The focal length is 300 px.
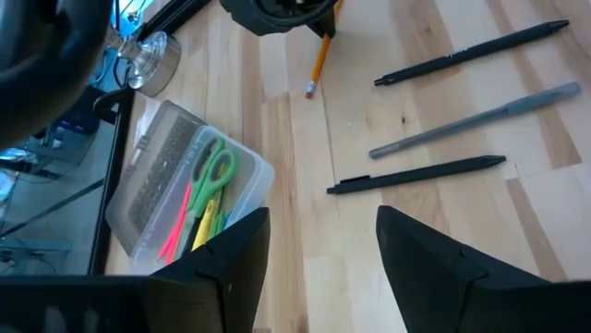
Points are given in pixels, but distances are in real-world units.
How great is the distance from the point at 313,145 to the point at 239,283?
0.854ft

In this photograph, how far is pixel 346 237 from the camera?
0.271 metres

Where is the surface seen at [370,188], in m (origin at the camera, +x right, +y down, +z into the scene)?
(0.065, 0.017, 0.268)

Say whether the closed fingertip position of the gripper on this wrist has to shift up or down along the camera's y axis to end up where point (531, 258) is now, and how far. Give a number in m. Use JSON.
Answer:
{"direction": "down", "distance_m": 0.039}

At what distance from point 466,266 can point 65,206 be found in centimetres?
390.0

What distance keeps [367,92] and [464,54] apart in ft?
0.291

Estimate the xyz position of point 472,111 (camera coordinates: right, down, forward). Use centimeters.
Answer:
(14.1, -4.7, 23.9)

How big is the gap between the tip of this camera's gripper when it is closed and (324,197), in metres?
0.187

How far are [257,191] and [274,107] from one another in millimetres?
117

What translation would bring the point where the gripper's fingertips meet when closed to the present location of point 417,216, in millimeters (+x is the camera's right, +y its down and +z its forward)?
(87, 19, 131)

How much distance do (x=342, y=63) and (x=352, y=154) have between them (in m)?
0.112

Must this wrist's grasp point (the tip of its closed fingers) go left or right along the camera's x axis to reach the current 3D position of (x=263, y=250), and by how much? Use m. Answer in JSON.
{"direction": "left", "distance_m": 0.021}

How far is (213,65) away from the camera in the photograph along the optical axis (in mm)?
491

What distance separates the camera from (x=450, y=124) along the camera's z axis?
0.246 meters

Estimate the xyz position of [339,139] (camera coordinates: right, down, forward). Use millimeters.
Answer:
(43, -31, 306)

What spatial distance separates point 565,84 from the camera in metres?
0.208

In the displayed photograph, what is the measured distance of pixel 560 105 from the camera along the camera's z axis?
207mm

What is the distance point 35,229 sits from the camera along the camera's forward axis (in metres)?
3.304

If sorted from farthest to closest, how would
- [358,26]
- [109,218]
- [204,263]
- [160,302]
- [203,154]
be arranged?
[109,218] > [203,154] > [358,26] > [204,263] > [160,302]

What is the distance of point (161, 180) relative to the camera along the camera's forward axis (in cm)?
45.9

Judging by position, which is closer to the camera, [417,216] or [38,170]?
[417,216]

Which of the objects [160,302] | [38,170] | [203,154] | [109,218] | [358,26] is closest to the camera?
[160,302]

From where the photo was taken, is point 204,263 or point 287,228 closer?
point 204,263

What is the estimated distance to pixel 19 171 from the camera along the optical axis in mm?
3168

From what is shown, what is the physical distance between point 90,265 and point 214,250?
56.2 centimetres

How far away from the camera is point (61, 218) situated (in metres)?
3.018

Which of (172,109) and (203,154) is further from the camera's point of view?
(172,109)
